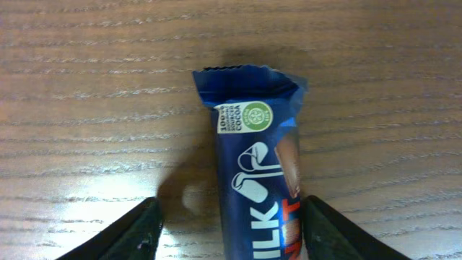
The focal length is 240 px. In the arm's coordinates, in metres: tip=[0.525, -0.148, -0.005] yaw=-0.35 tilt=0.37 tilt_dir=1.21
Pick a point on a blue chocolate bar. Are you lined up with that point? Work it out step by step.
Blue chocolate bar: pixel (256, 180)
Spot straight below the gripper: (228, 215)
Offset right in the picture ≈ 0.009 m
Offset up in the picture ≈ 0.019 m
Picture right, in the arm's axes = (cos(yaw), sin(yaw)) = (cos(-0.35), sin(-0.35)) = (0.939, -0.343)
Picture up, in the arm's axes = (-sin(yaw), cos(yaw)) = (0.343, 0.939)
Move = offset right × picture right + offset up × picture up = 0.009 × (0.939, -0.343) + 0.019 × (0.343, 0.939) = (0.015, 0.015) m
Goal = tip + move = (0.525, -0.148) + (0.015, 0.015) = (0.540, -0.133) m
Length of the move = √(0.015² + 0.015²) = 0.021 m
Lined up (within 0.02 m)? 0.021 ≥ 0.02, so no
